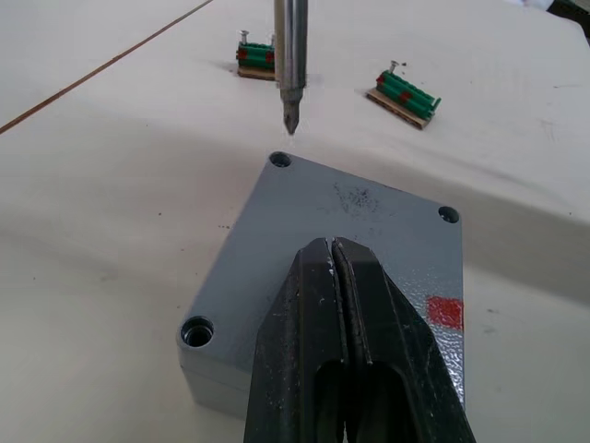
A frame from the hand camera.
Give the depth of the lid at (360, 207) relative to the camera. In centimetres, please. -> 12.4 cm.
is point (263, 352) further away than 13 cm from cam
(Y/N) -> N.
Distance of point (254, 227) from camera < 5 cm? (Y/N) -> N.
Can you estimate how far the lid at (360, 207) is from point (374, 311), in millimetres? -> 63 mm.
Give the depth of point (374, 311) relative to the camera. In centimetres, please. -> 6.5 cm.
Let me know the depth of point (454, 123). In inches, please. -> 10.7 in.
